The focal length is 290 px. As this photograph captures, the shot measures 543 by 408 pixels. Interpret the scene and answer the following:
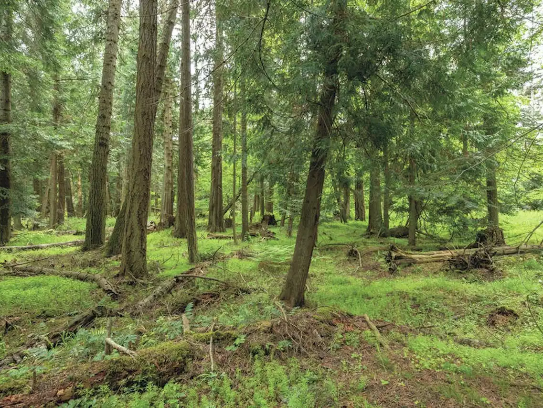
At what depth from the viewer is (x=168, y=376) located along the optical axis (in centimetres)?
302

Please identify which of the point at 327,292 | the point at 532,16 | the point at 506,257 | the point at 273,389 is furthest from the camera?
the point at 506,257

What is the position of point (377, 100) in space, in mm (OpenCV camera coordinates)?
(1906, -1842, 5100)

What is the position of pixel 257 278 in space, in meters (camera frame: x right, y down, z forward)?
(-0.35, 1.90, 7.32)

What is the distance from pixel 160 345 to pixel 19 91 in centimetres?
1567

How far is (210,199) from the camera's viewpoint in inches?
565

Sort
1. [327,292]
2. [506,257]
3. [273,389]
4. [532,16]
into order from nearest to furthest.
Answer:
[273,389]
[532,16]
[327,292]
[506,257]

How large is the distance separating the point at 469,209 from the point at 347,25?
24.7ft

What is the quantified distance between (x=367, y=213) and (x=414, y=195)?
17112mm

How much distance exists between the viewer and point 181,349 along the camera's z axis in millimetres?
3358

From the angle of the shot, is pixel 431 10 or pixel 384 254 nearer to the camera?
pixel 431 10

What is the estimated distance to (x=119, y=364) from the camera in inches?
117

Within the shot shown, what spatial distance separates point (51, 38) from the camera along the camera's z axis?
9.49 metres

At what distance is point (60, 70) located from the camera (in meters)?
10.8

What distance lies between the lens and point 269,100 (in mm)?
5376

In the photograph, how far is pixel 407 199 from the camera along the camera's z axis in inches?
451

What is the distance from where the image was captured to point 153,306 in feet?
17.6

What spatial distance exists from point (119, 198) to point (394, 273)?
85.6 feet

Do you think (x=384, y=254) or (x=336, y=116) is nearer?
(x=336, y=116)

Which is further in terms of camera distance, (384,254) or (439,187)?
(384,254)

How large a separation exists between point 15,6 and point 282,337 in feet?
27.3

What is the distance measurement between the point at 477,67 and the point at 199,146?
1448 cm

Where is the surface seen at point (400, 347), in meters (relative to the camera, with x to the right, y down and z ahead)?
(1.83, 2.03, 4.05)
